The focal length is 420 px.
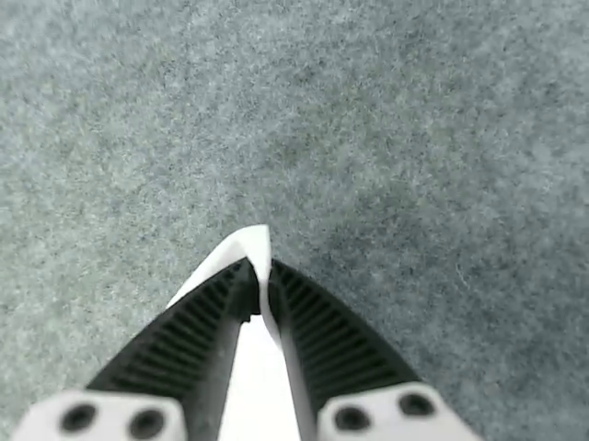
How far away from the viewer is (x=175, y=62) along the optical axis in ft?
0.568

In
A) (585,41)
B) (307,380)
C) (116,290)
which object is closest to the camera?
(307,380)

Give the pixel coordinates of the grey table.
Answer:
(369, 110)

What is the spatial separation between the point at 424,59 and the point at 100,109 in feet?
0.437

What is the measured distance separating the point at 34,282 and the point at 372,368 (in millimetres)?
162

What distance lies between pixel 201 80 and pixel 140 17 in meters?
0.040

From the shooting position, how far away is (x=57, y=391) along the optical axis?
180 mm

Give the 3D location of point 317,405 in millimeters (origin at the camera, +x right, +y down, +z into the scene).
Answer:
(5, 36, 80)

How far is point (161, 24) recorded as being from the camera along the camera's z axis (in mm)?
175

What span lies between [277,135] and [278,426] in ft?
0.348

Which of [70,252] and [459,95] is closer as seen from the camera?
[459,95]

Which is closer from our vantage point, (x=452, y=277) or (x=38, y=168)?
(x=452, y=277)

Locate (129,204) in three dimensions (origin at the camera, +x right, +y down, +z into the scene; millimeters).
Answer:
(-67, -4, 176)

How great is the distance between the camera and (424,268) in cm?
14.8

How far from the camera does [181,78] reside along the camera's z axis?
172mm

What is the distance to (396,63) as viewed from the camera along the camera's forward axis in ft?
0.505

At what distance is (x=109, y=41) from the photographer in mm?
180

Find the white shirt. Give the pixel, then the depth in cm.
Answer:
[255, 378], 14.2 cm

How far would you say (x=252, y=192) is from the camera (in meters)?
0.164
